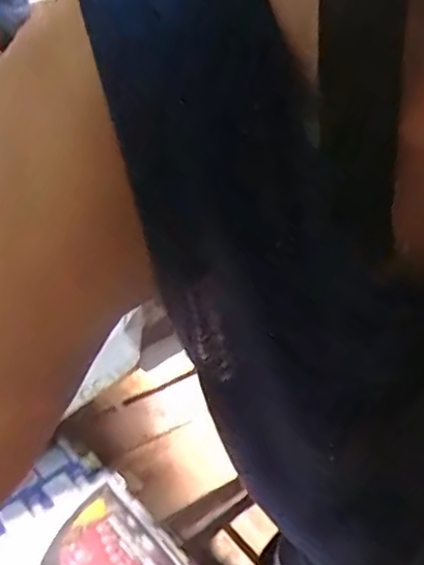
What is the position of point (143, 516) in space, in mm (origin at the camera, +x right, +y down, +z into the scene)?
(-74, 255, 673)

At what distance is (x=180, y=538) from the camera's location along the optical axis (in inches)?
32.59

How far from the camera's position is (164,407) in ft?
3.149

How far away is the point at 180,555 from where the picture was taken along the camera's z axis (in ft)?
2.073

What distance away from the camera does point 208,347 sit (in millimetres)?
262

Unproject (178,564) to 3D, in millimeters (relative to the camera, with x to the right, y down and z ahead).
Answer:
(-33, 288, 626)

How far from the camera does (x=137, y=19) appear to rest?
0.201m

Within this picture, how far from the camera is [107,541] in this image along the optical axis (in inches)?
25.54

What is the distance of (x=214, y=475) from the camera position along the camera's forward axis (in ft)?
2.920

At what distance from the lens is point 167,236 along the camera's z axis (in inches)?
8.64

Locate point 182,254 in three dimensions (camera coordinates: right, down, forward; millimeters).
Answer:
(-10, -9, 225)

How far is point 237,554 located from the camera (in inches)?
60.30

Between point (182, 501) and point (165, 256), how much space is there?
2.336 ft
